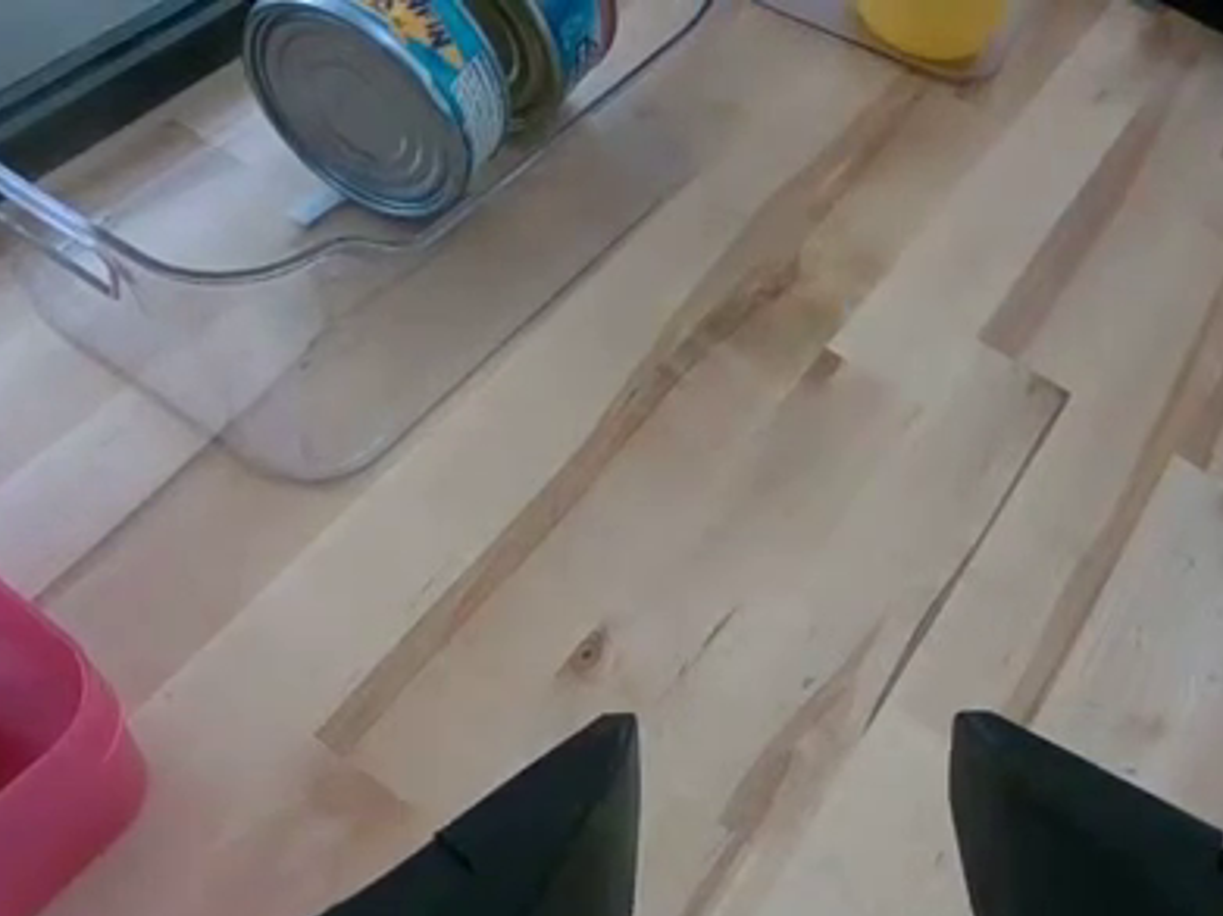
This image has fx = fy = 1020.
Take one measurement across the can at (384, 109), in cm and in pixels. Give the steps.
Actual size ≈ 8.7 cm
Opposite edges: (264, 109), (508, 109)
Apparent size = 508 − 264 = 244 px
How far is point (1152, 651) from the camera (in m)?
0.34
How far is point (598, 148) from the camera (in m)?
0.42
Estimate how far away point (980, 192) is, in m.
0.44
